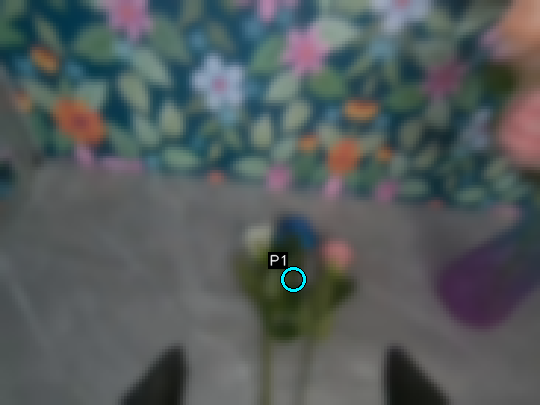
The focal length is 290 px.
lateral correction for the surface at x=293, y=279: Right
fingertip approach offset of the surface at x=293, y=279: 315 millimeters
